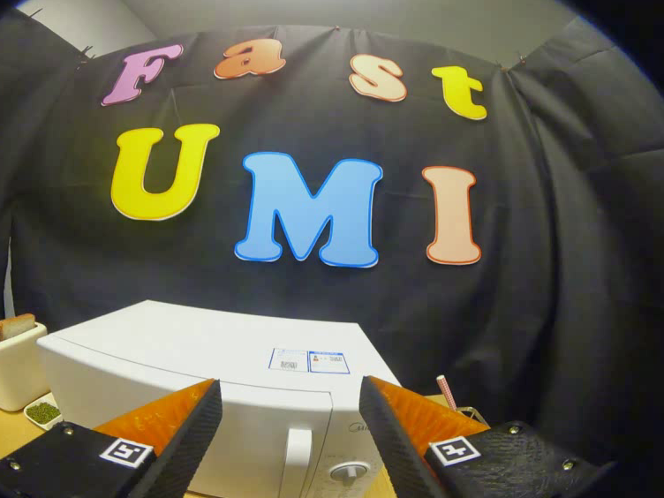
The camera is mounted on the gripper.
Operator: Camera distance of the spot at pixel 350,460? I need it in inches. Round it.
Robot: About 8 in
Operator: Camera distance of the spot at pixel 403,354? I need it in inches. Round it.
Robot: About 27 in
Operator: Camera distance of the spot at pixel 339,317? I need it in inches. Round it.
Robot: About 27 in
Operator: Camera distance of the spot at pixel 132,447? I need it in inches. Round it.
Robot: About 2 in
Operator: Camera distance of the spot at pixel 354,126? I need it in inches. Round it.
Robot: About 29 in
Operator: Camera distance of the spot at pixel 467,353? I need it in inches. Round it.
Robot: About 27 in
